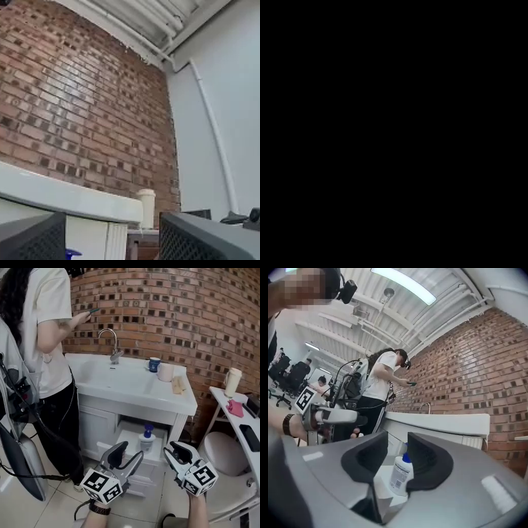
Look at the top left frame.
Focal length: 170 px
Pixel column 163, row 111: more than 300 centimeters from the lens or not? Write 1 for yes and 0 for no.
0
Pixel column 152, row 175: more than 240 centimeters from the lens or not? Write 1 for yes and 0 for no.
0
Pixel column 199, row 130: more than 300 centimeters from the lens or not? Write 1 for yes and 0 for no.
0
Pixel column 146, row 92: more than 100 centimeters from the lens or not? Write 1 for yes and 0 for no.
1
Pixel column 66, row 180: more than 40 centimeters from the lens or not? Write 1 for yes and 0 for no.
1
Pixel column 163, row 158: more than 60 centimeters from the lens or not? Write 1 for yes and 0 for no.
1
